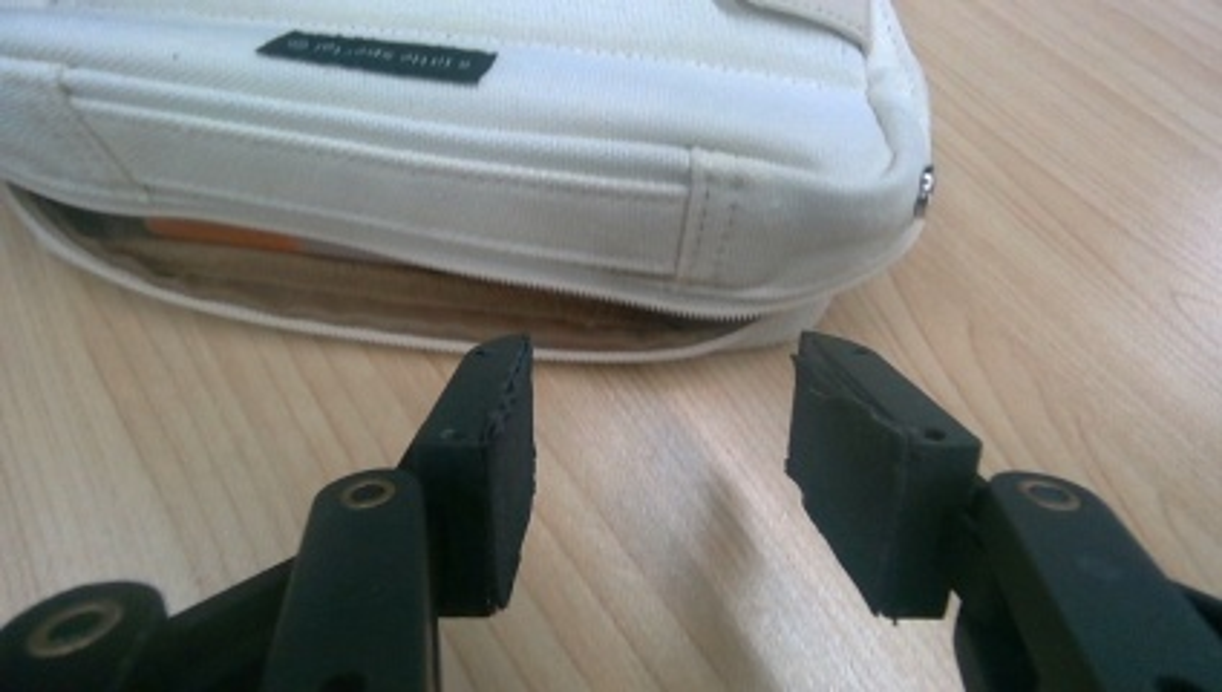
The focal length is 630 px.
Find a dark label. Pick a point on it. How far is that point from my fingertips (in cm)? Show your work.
Where the fingertips would meet: at (659, 381), depth ≈ 11.2 cm
Dark label: at (378, 56), depth ≈ 11.8 cm
Ahead = object depth - fingertip depth = 11.8 - 11.2 = 0.6 cm
Right of the fingertips ≈ -5.2 cm
Down from the fingertips ≈ -6.1 cm
Straight-line distance = sqrt(ahead^2 + right^2 + down^2) = sqrt(0.6^2 + (-5.2)^2 + (-6.1)^2) = 8.0 cm
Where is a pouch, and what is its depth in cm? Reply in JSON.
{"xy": [476, 160], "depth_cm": 11.4}
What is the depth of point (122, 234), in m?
0.15
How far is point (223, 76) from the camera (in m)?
0.12
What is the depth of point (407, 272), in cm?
14.9
